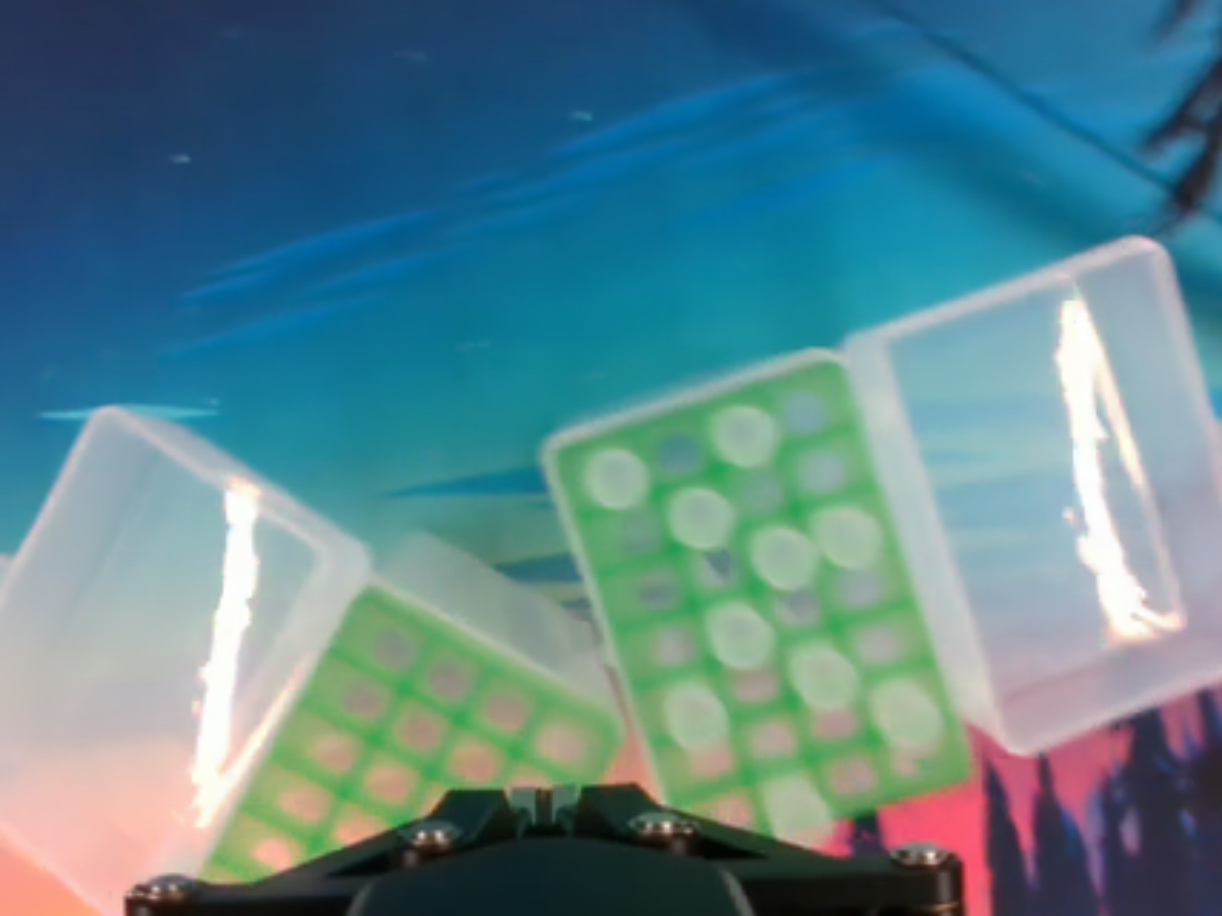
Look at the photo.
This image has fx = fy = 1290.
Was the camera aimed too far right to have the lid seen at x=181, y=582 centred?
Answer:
yes
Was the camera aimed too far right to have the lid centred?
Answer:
yes
